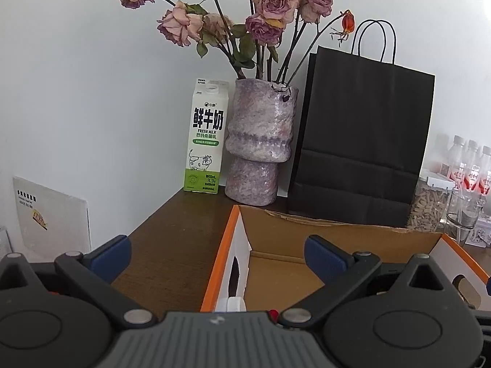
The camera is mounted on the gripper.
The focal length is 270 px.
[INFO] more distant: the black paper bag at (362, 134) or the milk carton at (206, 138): milk carton
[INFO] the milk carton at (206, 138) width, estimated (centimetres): 7.2
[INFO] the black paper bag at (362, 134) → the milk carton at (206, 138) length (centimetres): 30.9
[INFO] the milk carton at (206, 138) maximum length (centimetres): 23.4
